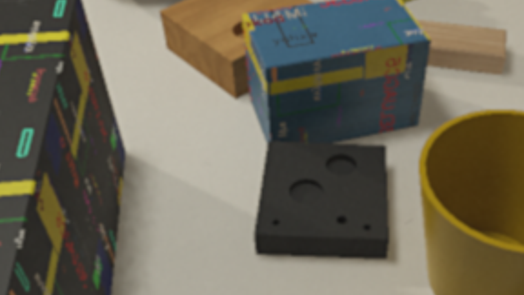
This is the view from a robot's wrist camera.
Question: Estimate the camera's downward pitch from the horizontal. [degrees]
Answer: 42

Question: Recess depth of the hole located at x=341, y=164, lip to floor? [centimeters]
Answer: 0.5

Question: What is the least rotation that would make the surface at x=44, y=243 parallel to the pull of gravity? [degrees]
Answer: 0

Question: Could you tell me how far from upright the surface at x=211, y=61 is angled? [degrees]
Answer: 1

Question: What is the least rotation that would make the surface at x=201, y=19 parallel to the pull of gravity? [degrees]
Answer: 90

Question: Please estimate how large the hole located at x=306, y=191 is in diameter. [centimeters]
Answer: 1.9

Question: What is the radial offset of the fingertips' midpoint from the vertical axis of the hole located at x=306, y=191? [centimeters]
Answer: 22.7

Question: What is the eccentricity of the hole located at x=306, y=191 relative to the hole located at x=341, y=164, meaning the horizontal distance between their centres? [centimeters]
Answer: 2.9

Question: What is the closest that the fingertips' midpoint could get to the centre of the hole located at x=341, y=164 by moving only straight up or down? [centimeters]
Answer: 24.9

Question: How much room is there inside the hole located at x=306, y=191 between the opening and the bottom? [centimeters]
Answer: 0.4

